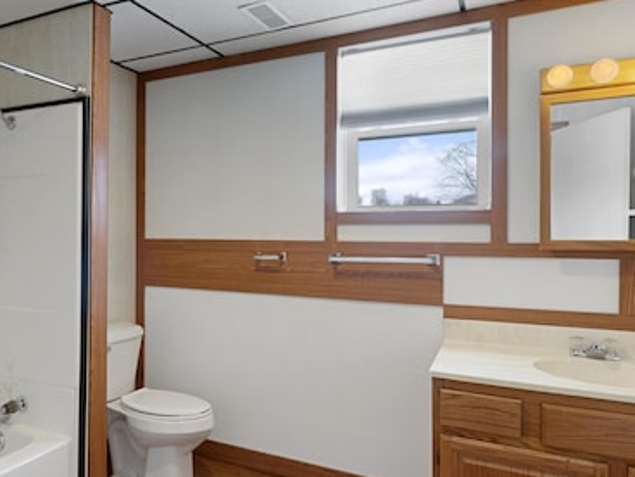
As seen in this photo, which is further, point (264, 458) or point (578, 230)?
point (264, 458)

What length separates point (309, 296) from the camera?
282 cm

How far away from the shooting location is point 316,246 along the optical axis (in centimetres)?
282

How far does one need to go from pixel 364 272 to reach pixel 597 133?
1.10 m

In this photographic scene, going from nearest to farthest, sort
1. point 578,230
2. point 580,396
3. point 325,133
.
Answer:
point 580,396 < point 578,230 < point 325,133

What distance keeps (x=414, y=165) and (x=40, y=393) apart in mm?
2068

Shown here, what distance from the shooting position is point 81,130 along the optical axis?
2168 mm

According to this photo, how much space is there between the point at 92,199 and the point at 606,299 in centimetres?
216

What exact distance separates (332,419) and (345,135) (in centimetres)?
146

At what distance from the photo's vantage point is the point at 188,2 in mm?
2271

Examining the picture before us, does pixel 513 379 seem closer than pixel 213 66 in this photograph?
Yes

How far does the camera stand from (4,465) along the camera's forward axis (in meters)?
1.83

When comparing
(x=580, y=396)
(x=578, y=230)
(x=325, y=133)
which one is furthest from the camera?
(x=325, y=133)

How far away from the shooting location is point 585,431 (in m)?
1.87

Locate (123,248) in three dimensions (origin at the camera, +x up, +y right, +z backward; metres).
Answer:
(-0.06, -1.19, -3.10)

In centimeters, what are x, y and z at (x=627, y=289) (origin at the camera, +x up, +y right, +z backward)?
(-21, 119, -234)

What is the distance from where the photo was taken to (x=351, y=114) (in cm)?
283

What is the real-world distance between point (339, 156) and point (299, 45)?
24.8 inches

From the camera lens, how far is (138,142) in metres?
3.21

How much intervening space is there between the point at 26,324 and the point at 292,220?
4.70 ft

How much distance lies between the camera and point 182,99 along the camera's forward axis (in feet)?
10.3

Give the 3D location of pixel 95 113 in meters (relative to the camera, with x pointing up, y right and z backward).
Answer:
(0.55, -0.97, -2.20)

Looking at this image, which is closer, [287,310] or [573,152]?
[573,152]
